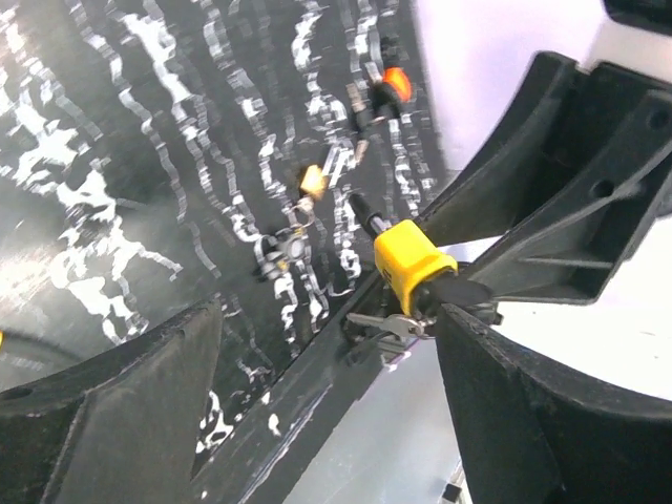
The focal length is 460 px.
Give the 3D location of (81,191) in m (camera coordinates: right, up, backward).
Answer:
(-0.163, 0.039, -0.288)

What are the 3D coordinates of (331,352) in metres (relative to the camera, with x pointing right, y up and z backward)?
(-0.005, -0.114, -0.515)

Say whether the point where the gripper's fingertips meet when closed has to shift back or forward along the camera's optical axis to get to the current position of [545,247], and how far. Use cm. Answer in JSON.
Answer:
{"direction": "forward", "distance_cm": 5.8}

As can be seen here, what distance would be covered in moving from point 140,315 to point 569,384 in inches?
12.14

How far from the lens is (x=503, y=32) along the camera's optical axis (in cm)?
60.0

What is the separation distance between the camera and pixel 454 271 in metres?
0.208

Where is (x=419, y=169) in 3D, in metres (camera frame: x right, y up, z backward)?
(0.118, 0.116, -0.644)

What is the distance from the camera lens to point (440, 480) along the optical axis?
81.2 centimetres

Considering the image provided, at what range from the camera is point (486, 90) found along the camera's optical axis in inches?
25.90

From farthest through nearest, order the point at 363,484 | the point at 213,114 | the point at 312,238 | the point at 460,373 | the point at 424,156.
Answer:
the point at 424,156, the point at 363,484, the point at 312,238, the point at 213,114, the point at 460,373

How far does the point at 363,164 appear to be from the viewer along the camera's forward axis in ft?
1.752

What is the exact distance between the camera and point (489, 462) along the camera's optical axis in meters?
0.095

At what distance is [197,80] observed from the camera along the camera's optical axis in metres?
0.349

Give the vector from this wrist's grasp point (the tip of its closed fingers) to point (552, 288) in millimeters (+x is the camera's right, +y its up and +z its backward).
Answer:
(111, 1, -75)

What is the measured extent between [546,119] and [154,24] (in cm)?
26.7

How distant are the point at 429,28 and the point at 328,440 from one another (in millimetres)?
568

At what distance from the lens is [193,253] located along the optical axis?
0.358m

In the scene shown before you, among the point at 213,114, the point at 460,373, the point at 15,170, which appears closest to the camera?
the point at 460,373

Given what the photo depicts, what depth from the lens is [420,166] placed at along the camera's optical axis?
647 mm

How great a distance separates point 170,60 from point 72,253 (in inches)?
6.08

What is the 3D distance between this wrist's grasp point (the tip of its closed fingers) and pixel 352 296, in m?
0.392

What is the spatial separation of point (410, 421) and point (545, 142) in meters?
0.556

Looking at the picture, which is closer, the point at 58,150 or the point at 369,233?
the point at 58,150

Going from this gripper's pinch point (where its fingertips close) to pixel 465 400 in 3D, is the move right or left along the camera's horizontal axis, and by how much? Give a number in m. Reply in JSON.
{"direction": "right", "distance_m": 0.036}

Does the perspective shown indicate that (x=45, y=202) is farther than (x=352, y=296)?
No

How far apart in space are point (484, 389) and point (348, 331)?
0.438 m

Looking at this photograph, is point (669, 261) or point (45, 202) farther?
point (669, 261)
